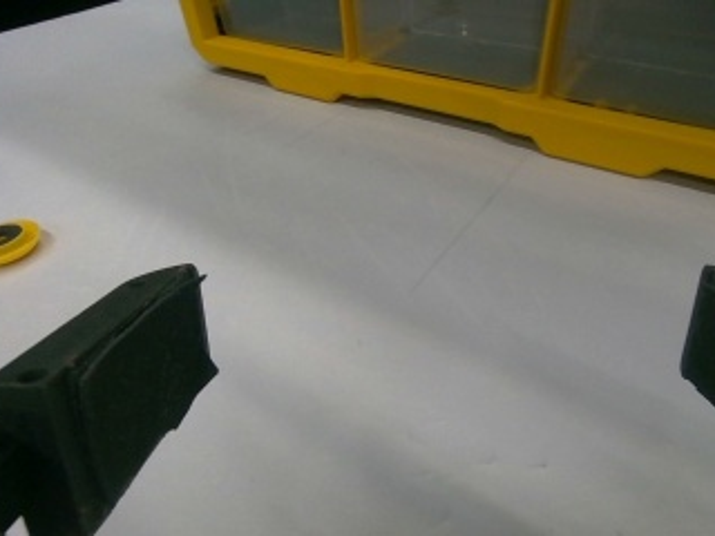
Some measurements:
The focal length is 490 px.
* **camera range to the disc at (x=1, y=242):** 214 millimetres
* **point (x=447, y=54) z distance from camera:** 260 millimetres
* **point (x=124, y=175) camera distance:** 266 millimetres
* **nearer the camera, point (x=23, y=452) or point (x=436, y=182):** point (x=23, y=452)
